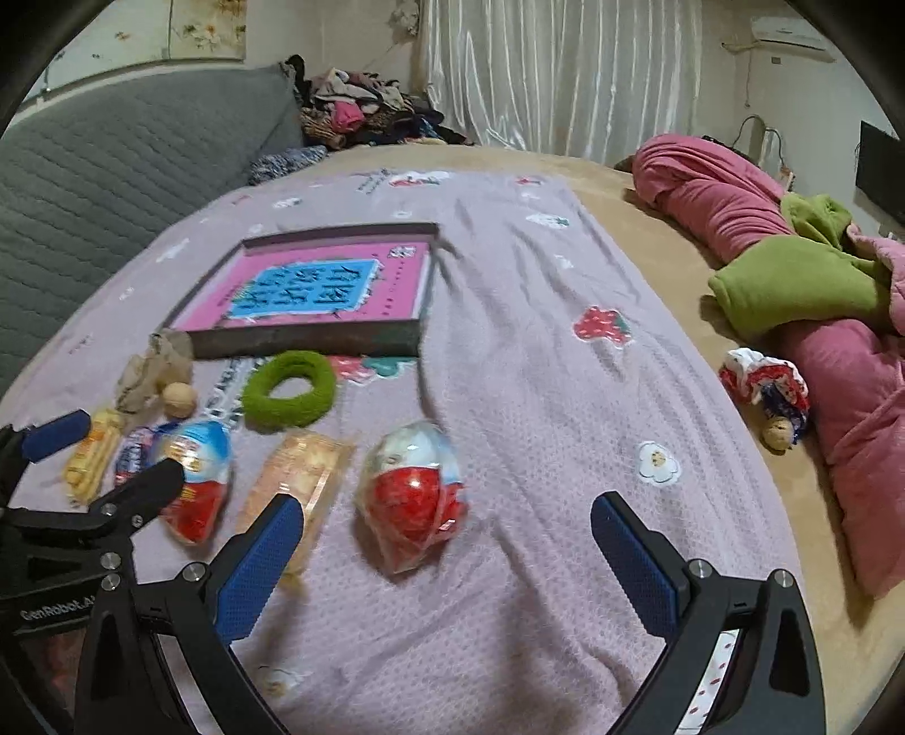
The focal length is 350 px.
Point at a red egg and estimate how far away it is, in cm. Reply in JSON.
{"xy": [413, 504], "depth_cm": 14.5}
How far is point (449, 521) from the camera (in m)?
0.152
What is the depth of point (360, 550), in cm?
16.8
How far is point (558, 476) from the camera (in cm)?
19.5
